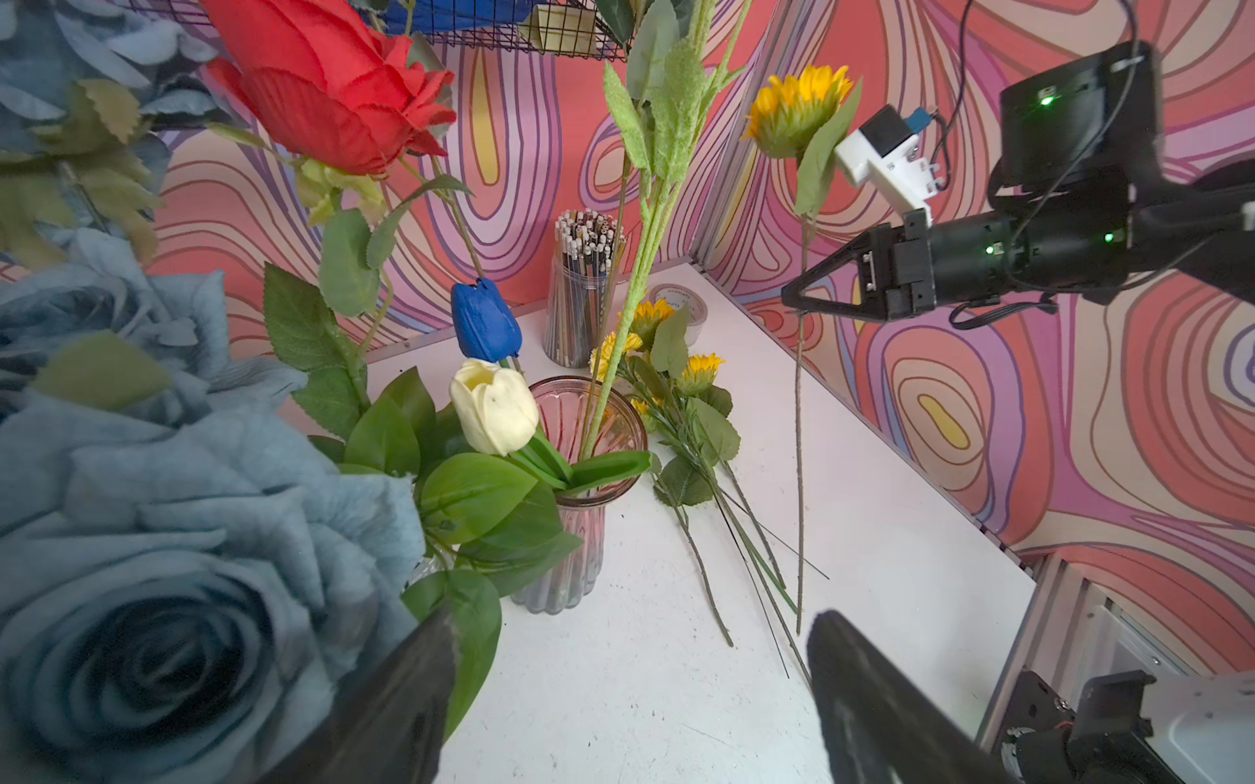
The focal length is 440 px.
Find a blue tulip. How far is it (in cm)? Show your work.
Pixel: (485, 322)
Edges: (455, 328), (512, 313)
Size in pixels = sqrt((512 - 455)**2 + (328 - 313)**2) = 59 px
True size ~ 3.0 cm
Depth = focal length * true size / size in pixels = 440 * 3.0 / 59 = 22.4 cm
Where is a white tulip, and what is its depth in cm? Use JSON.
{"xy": [492, 413], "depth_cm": 18.0}
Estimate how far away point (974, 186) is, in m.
0.555
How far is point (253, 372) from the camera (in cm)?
16.0
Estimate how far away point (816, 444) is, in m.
0.640
